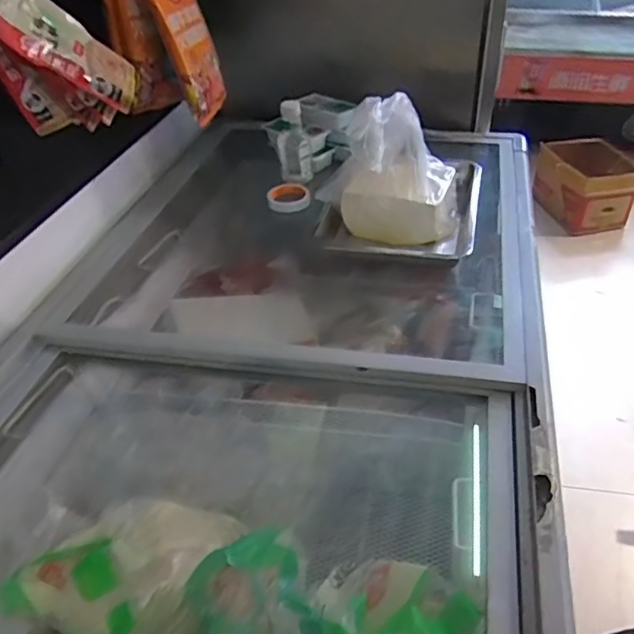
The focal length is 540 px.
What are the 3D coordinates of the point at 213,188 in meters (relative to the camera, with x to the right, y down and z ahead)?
(-0.264, -0.330, 1.541)

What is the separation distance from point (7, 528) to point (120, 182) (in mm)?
757

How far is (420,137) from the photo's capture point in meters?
1.02

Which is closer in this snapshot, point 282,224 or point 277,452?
point 277,452

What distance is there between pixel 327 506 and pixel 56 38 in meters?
0.78

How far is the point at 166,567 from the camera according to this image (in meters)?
0.63

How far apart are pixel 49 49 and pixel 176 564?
0.70m

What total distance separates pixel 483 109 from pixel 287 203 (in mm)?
714

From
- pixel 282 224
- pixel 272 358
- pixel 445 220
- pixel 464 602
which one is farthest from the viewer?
pixel 282 224

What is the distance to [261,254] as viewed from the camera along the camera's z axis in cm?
146.6

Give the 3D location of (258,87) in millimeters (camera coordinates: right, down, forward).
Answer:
(-157, -661, 1722)

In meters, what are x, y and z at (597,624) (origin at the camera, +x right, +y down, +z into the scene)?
(0.740, 0.811, 1.260)

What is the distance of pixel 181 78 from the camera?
1.12 metres

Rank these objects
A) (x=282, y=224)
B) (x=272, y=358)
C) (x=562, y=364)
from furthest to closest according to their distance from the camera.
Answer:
(x=562, y=364) → (x=282, y=224) → (x=272, y=358)

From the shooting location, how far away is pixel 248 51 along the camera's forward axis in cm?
168.3

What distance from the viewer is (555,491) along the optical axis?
594 mm

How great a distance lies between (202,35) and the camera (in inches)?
45.79

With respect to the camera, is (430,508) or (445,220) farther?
(445,220)

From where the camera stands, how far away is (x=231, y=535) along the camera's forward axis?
2.468 feet

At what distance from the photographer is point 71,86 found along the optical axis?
33.79 inches

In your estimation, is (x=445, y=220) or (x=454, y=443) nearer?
(x=454, y=443)

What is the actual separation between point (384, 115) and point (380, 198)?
141 mm

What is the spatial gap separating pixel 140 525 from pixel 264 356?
11.23 inches
